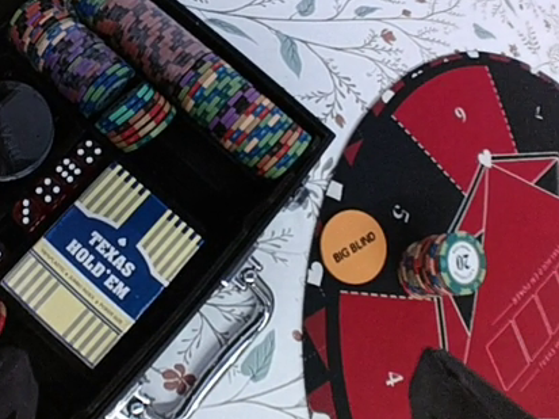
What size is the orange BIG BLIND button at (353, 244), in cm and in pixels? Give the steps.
Actual size: about 4.8 cm
Endpoints: (353, 210), (353, 284)
Size in the image = 284 - 210 = 74 px
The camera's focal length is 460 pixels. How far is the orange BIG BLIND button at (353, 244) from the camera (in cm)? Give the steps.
Distance = focal length * actual size / size in the image = 460 * 4.8 / 74 = 29.8 cm
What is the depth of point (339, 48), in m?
0.347
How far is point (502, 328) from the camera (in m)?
0.293
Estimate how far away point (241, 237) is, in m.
0.237
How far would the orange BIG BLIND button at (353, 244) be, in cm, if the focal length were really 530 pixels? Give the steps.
Distance = focal length * actual size / size in the image = 530 * 4.8 / 74 = 34.4 cm
